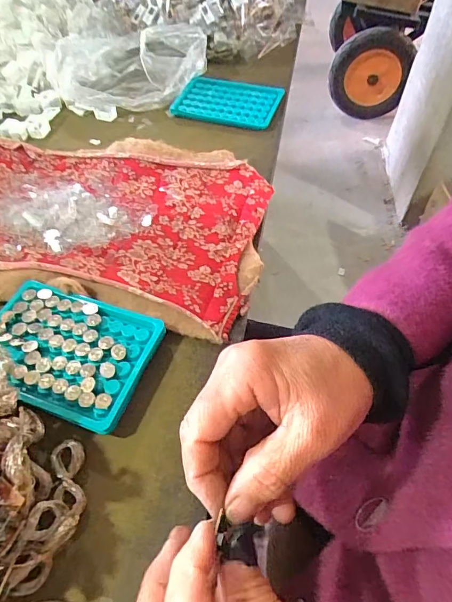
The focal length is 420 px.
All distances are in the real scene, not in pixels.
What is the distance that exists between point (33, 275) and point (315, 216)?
1.16 m

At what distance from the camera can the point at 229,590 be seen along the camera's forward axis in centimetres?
19.1

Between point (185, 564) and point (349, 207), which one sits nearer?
point (185, 564)

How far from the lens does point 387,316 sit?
248 millimetres

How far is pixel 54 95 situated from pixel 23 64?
72 millimetres

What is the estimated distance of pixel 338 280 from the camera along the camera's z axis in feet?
4.18

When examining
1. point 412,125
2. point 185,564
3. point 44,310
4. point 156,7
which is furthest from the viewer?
point 412,125

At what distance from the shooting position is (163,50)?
0.58m

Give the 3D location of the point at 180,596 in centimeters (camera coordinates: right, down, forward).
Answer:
(-1.8, 11.9, 17.1)

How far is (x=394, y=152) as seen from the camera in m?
1.47

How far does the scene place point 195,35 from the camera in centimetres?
56.8

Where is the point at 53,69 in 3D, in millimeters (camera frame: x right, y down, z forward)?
(-229, -306, 561)

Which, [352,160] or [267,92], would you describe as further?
[352,160]

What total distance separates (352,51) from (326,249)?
820 millimetres

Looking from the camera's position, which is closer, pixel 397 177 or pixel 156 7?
pixel 156 7

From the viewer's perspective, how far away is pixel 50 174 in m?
0.47

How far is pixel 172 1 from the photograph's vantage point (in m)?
0.60

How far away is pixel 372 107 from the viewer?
5.536 feet

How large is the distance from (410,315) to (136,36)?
545 millimetres

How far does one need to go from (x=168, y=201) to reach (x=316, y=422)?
0.30 metres

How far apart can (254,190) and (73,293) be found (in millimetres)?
209

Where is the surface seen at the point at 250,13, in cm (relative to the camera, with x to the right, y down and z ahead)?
(3.3, -38.3, 56.3)

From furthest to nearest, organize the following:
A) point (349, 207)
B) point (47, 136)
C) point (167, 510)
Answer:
point (349, 207)
point (47, 136)
point (167, 510)
